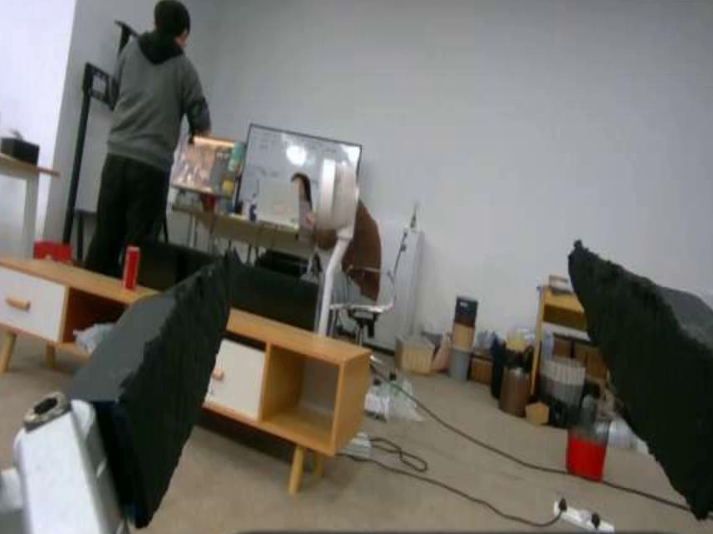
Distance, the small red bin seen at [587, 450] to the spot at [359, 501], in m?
~1.322 m
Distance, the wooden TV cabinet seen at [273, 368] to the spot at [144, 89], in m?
~1.650 m
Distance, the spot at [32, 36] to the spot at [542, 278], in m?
~4.730 m
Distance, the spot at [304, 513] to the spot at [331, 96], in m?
~3.927 m
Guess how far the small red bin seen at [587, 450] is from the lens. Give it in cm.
~204.0 cm
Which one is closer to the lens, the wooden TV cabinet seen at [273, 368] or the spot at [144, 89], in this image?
the wooden TV cabinet seen at [273, 368]
